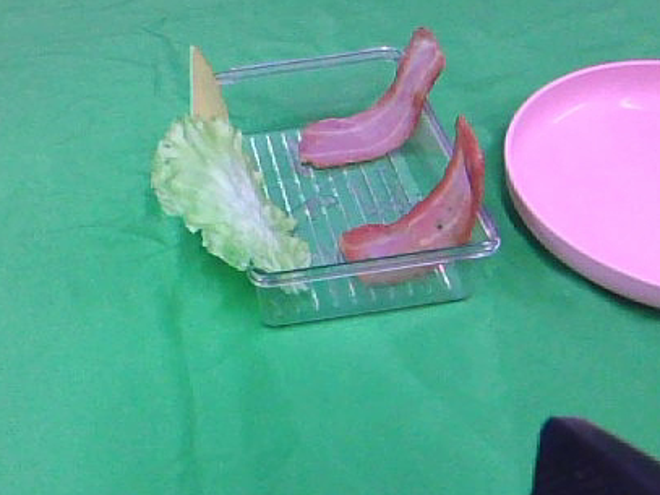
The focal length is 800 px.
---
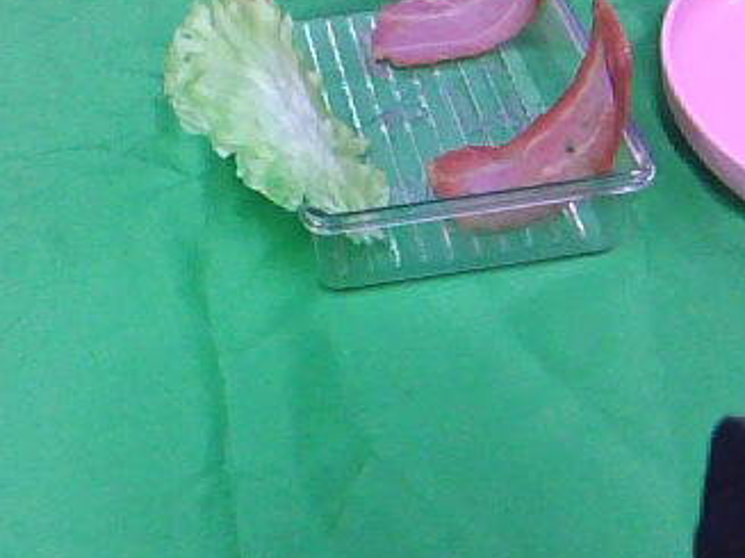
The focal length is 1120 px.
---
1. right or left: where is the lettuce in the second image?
Left
